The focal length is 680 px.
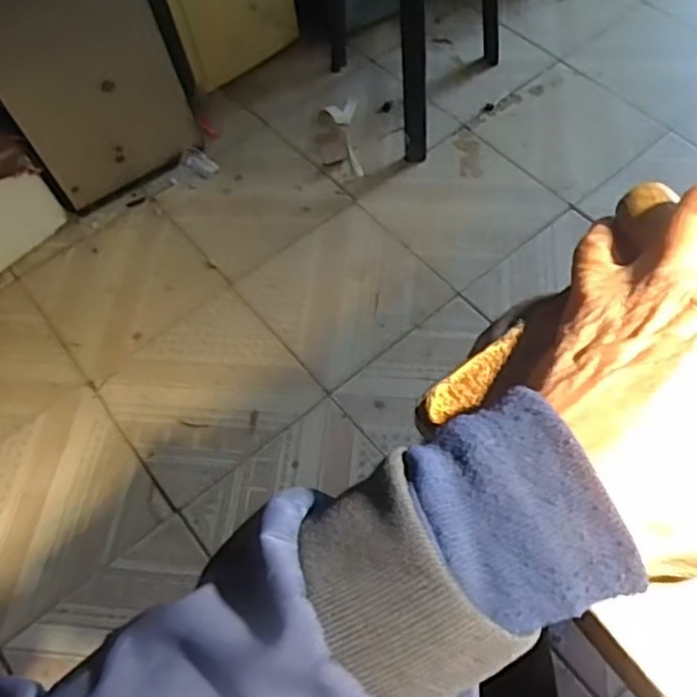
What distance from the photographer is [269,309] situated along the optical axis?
113.7cm

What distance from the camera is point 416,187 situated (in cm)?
126.0

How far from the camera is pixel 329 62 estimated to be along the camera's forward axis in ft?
4.496

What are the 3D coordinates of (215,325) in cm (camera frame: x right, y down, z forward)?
(-21.6, -3.8, 111.3)

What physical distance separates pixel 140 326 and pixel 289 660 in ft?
3.133

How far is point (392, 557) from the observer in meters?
0.190

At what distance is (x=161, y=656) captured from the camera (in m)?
0.214

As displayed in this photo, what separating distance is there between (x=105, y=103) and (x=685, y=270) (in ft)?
3.506

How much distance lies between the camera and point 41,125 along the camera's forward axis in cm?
102.3

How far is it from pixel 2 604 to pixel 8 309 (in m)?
0.418

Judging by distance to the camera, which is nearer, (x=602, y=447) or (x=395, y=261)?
(x=602, y=447)

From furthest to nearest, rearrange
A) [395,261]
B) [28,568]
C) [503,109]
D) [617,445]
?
[503,109]
[395,261]
[28,568]
[617,445]

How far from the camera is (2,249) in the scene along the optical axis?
3.434 feet

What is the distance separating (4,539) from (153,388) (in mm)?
279

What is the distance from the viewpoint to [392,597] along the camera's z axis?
0.611 feet

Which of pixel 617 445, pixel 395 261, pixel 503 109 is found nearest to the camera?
pixel 617 445

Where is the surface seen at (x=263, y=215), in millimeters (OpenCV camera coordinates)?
(-154, -244, 1233)

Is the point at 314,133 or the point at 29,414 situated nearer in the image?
the point at 29,414

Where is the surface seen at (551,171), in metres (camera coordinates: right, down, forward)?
(0.401, -0.349, 1.311)

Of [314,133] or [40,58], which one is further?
[314,133]

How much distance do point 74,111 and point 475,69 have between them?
802 mm

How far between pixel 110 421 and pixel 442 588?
92.0cm

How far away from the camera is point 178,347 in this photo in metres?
1.090
